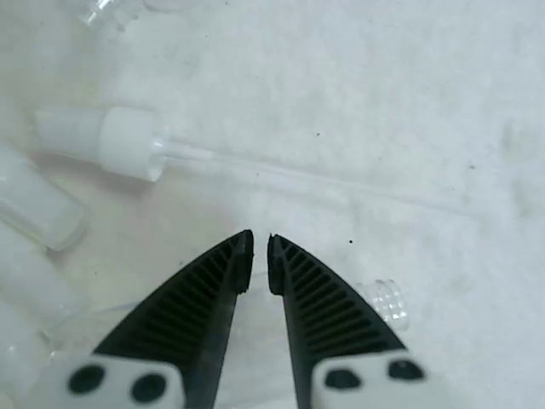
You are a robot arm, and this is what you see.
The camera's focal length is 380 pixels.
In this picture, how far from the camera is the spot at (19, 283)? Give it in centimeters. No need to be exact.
I'd estimate 15 centimetres.

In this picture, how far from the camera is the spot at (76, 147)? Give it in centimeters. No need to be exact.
I'd estimate 15 centimetres.

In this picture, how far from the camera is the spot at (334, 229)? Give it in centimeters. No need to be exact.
I'd estimate 17 centimetres.

